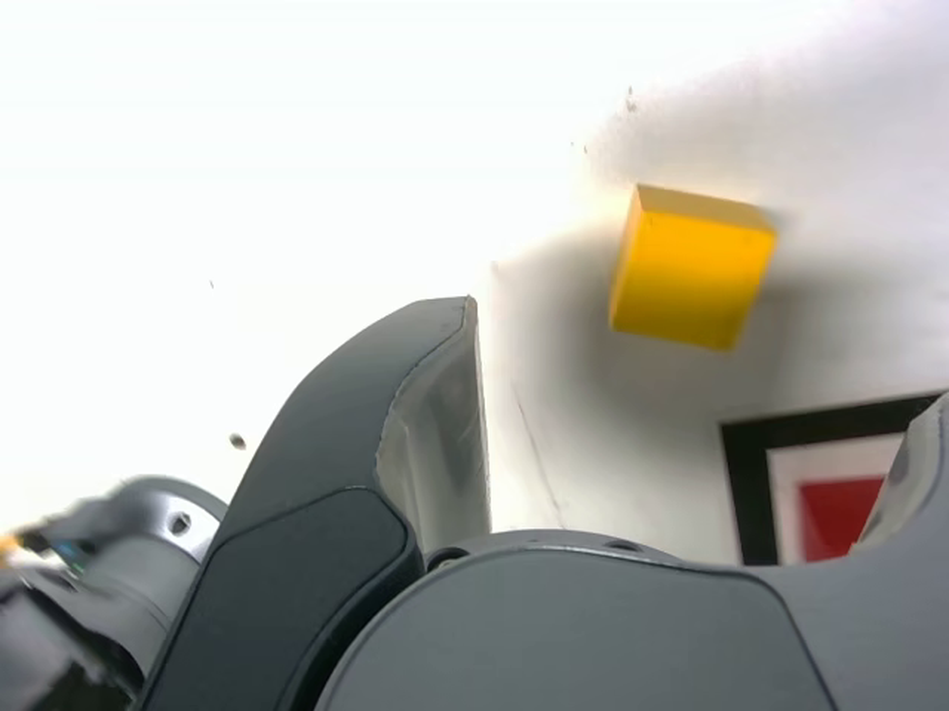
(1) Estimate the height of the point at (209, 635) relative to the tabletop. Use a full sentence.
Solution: The point at (209, 635) is 183 millimetres above the tabletop.
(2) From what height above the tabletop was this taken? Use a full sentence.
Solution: The lens's height over the tabletop is 218 millimetres.
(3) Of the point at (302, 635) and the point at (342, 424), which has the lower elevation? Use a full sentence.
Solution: Of the point at (302, 635) and the point at (342, 424), the point at (342, 424) is lower.
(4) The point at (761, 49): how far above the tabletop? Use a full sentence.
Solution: The point at (761, 49) is 0 millimetres above the tabletop.
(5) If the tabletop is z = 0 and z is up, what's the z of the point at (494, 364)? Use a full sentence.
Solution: The point at (494, 364) is 0 millimetres above the tabletop.
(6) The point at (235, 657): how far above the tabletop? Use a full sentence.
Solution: Relative to the tabletop, the height of the point at (235, 657) is 185 millimetres.
